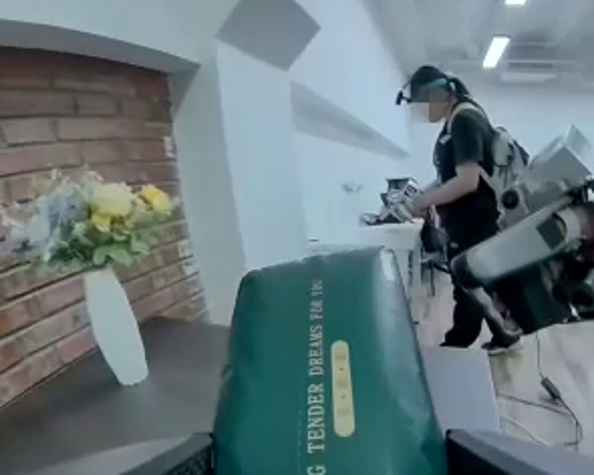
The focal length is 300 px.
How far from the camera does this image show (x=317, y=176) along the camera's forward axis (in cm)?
172.0

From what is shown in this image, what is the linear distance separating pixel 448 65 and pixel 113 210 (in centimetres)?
529.6

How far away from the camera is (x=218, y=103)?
76.6cm

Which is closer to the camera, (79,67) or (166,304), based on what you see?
(79,67)

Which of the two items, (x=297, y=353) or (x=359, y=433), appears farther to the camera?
(x=297, y=353)

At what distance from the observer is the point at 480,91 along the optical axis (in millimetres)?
4128

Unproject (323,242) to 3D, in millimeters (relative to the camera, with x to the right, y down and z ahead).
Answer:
(121, 21, 1420)

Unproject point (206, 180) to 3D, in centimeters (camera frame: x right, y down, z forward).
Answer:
(-24.4, -15.8, 82.2)

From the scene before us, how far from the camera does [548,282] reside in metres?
0.18

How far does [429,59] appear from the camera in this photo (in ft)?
13.47

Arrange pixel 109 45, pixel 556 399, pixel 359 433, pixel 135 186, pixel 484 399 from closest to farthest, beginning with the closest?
1. pixel 359 433
2. pixel 484 399
3. pixel 109 45
4. pixel 135 186
5. pixel 556 399

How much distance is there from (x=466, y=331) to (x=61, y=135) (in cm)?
180.3

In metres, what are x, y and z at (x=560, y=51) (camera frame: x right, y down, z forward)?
(3.642, -2.896, 3.237)

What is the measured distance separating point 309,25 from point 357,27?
4.963 feet

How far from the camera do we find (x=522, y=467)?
47mm

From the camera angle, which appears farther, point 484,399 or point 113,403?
point 113,403

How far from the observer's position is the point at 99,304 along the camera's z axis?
16.86 inches

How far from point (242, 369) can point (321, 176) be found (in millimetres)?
1726

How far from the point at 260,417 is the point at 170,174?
85.1 centimetres

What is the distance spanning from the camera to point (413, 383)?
83 mm

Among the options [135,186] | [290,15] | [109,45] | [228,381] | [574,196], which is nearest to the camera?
[228,381]

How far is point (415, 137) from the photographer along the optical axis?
452.7 centimetres

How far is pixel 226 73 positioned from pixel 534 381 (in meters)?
1.90
